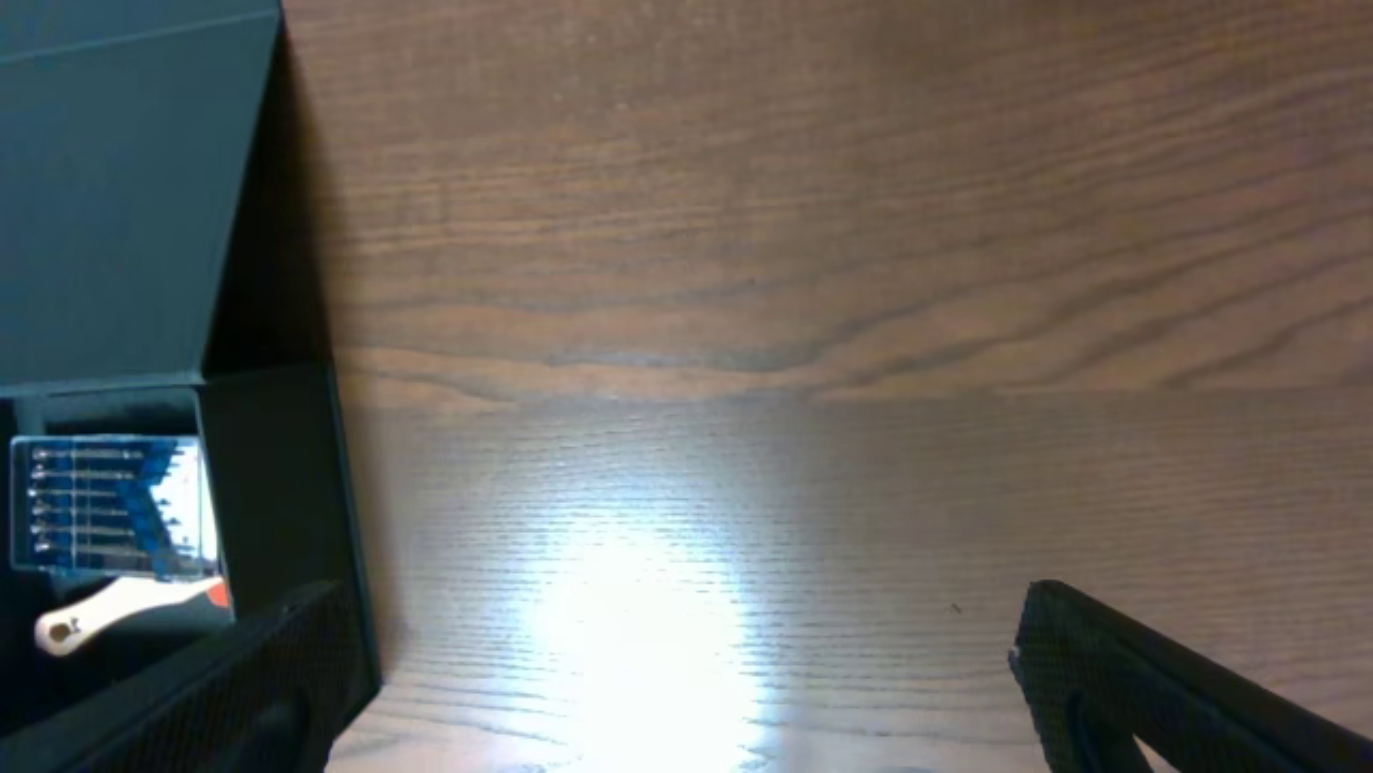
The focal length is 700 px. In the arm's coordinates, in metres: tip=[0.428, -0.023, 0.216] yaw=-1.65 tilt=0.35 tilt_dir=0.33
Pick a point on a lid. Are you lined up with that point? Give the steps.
Lid: pixel (131, 74)
Spot straight below the gripper: (754, 405)
Error right in the picture ≈ -0.299 m
Error up in the picture ≈ 0.156 m
Picture right, in the arm's axes = (cos(yaw), sin(yaw)) = (cos(-1.65), sin(-1.65)) = (-0.079, -0.997)
Picture up, in the arm's axes = (-sin(yaw), cos(yaw)) = (0.997, -0.079)
Move = error right × picture right + error up × picture up = -0.299 × (-0.079, -0.997) + 0.156 × (0.997, -0.079) = (0.179, 0.286) m
Target = tip + move = (0.428, -0.023) + (0.179, 0.286) = (0.607, 0.263) m
Distance to move = √(0.179² + 0.286²) = 0.337 m
Lined up (within 0.02 m)? 0.337 ≥ 0.02, so no
